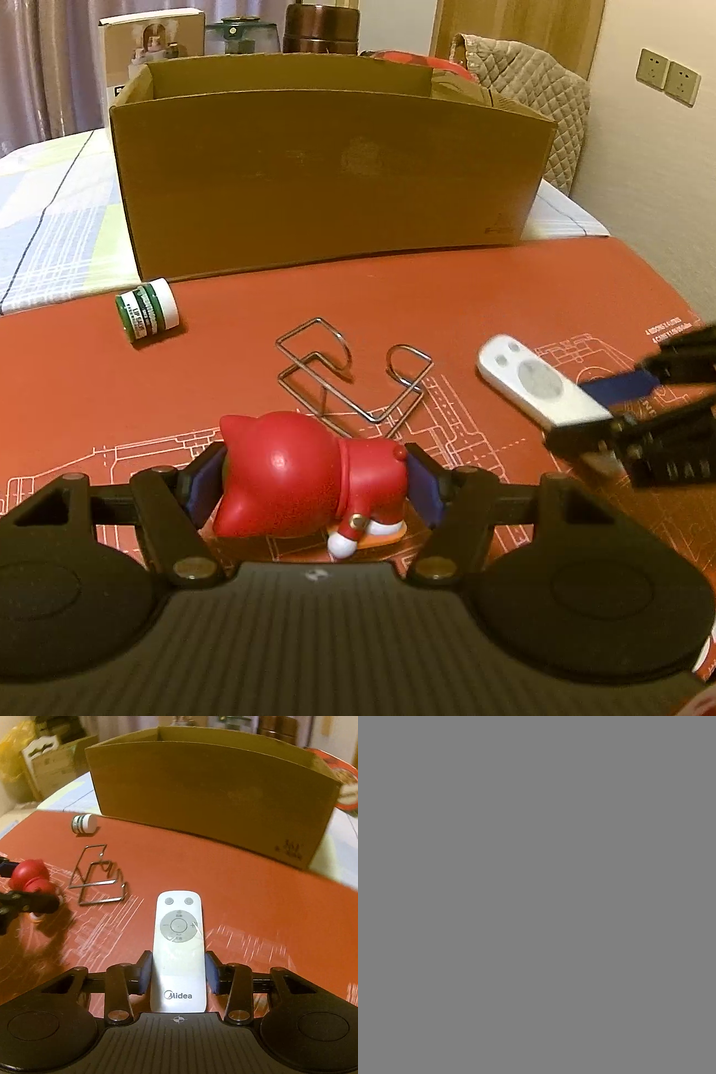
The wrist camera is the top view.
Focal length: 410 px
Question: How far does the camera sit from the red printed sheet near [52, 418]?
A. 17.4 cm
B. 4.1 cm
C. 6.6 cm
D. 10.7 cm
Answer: A. 17.4 cm

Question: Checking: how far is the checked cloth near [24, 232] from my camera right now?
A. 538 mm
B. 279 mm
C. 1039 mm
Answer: B. 279 mm

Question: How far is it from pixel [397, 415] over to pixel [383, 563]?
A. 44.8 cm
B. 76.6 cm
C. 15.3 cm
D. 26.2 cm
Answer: C. 15.3 cm

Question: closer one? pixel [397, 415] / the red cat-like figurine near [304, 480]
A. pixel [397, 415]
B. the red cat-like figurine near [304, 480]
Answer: B. the red cat-like figurine near [304, 480]

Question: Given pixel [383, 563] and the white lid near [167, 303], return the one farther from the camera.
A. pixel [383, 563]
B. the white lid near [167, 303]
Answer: B. the white lid near [167, 303]

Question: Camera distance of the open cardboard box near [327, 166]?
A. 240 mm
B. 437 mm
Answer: A. 240 mm

